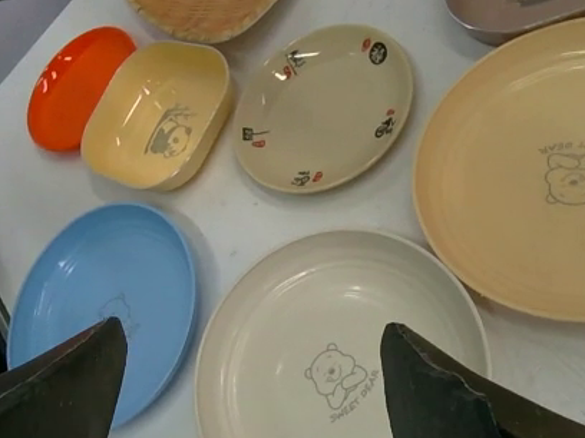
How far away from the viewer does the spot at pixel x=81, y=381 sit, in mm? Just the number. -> 112
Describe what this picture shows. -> Several colorful plates and dishes, some decorated with bear drawings, are spread out beneath the two dark fingers of a gripper.
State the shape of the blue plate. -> Round
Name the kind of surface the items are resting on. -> They are resting on a plain, whitish surface.
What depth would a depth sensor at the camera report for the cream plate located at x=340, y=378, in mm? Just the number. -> 366
